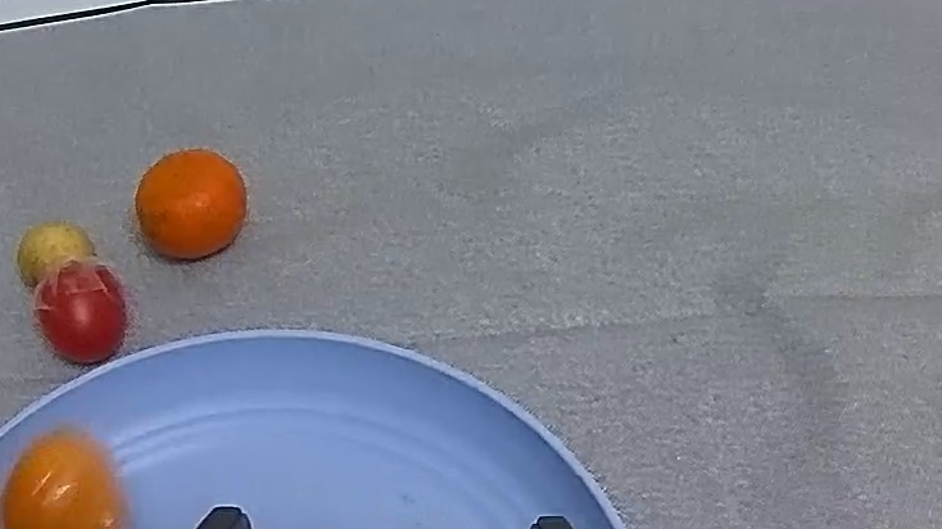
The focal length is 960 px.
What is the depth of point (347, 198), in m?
0.35
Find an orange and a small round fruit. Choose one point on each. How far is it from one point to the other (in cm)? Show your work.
Orange: at (190, 198), depth ~ 32.1 cm
Small round fruit: at (62, 500), depth ~ 22.6 cm
Gap in the image plane ~ 8.6 cm
Depth gap = 32.1 - 22.6 = 9.5 cm
Straight-line distance = sqrt(gap in the image plane**2 + depth gap**2) = sqrt(8.6**2 + 9.5**2) = 12.8 cm
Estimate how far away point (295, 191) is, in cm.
34.9
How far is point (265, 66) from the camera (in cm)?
39.7
